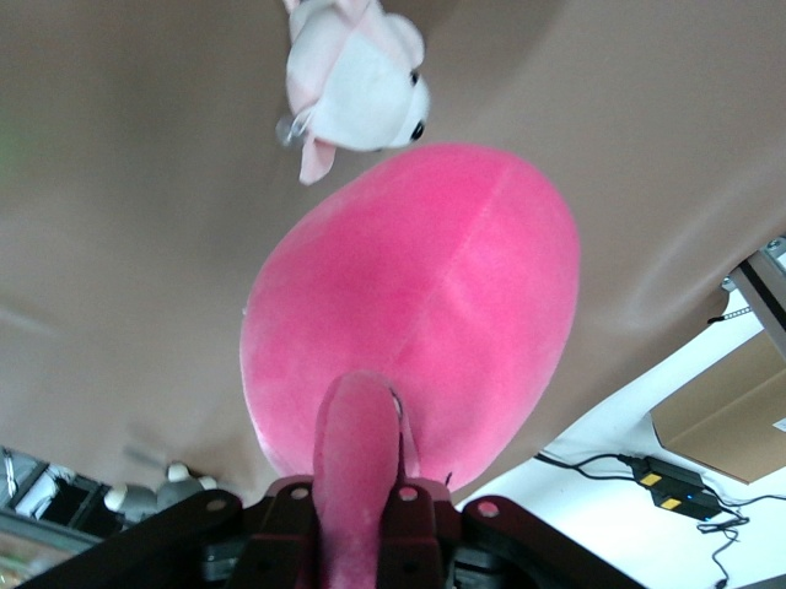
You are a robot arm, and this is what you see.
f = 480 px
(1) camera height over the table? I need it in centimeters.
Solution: 48.1 centimetres
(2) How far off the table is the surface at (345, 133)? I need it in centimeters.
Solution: 12.9 centimetres
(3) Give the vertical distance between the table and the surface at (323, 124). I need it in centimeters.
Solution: 13.5 centimetres
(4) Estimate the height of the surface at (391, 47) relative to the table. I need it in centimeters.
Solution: 10.0 centimetres
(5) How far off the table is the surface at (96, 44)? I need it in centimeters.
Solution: 0.0 centimetres
